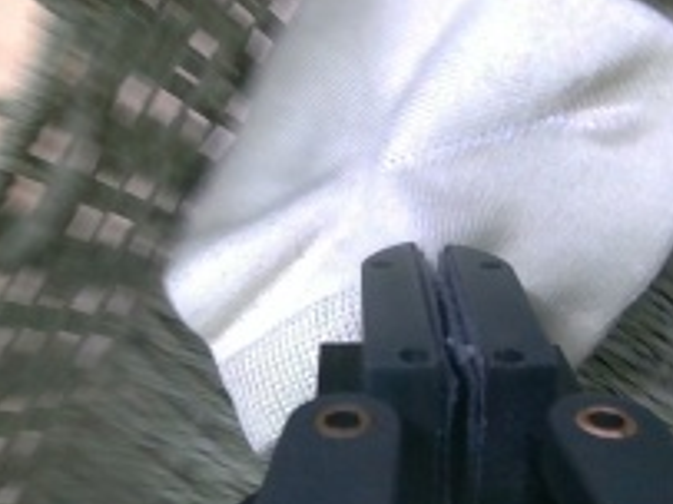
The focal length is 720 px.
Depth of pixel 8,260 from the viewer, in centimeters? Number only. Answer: 13.5
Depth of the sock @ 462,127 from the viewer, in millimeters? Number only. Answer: 129
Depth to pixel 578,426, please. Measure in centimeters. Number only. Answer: 6.8
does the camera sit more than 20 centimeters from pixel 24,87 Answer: no
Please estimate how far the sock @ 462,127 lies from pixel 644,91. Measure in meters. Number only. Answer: 0.031
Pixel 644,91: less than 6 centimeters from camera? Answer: no
